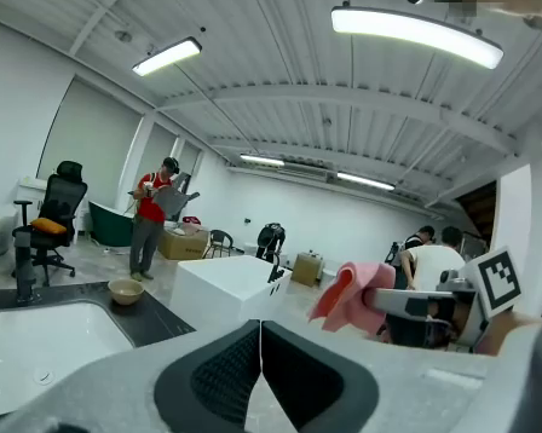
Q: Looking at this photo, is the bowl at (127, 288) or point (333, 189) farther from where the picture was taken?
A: point (333, 189)
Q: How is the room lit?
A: Brightly, by ceiling lights
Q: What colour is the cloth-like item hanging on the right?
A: It is pink.
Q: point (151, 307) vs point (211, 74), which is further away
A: point (211, 74)
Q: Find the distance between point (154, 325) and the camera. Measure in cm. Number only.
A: 42
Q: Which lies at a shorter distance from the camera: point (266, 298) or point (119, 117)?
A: point (266, 298)
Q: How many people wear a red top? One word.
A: One
